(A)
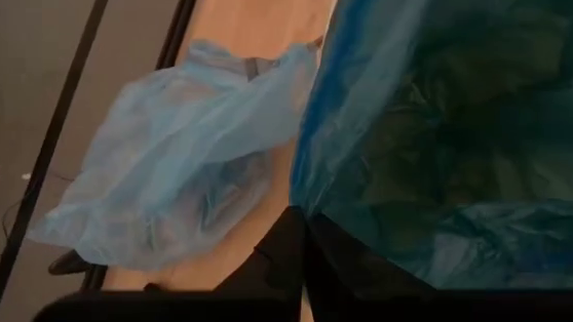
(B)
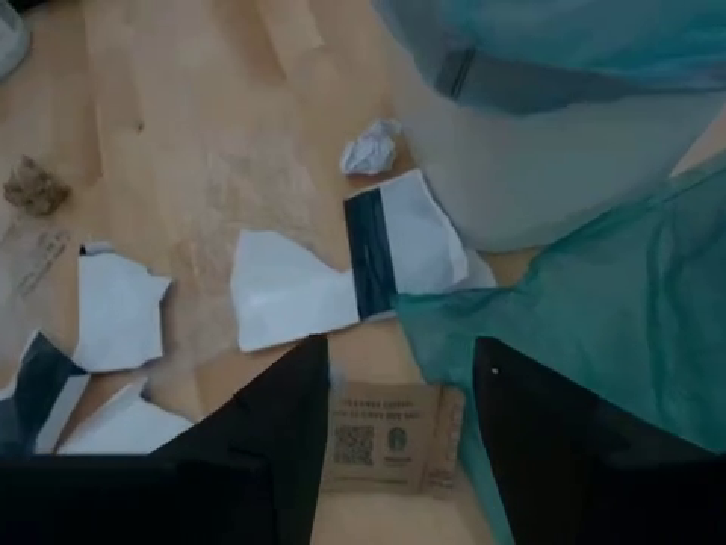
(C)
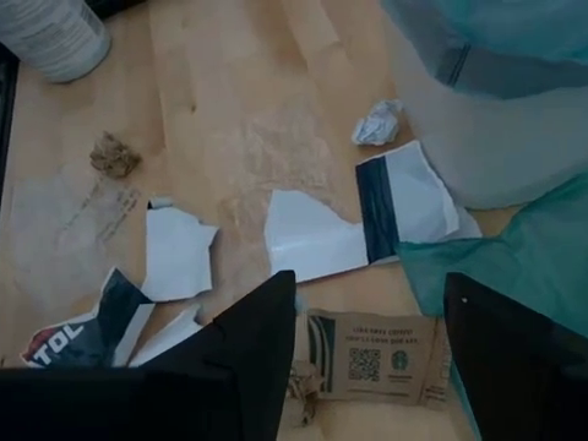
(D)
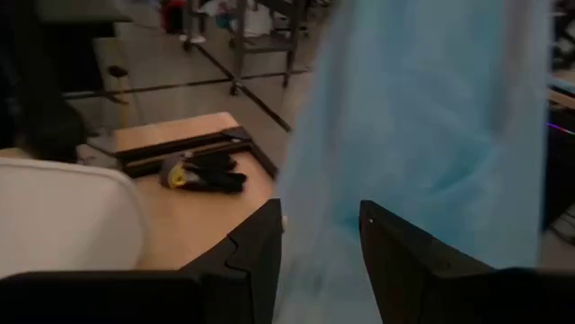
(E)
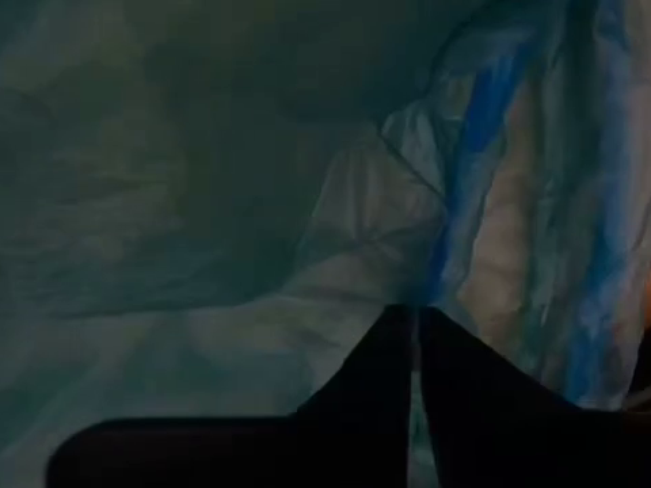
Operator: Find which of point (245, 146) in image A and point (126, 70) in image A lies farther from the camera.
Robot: Point (126, 70) in image A
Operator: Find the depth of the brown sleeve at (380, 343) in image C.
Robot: Approx. 280 mm
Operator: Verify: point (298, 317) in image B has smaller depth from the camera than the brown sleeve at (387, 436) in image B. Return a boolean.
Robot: False
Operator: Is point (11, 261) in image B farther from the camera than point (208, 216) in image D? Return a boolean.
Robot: False
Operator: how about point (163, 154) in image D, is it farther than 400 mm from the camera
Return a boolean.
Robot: True
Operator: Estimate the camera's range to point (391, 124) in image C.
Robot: Approx. 351 mm
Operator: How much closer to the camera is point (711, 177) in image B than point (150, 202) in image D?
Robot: 250 mm
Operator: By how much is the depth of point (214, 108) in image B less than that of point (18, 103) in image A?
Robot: 1198 mm
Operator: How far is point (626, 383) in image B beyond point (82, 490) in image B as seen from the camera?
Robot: Approx. 226 mm
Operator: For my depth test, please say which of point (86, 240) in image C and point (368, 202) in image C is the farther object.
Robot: Point (86, 240) in image C
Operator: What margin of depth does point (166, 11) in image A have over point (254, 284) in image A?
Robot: Approx. 1585 mm
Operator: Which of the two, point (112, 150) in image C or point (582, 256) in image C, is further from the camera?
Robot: Point (112, 150) in image C
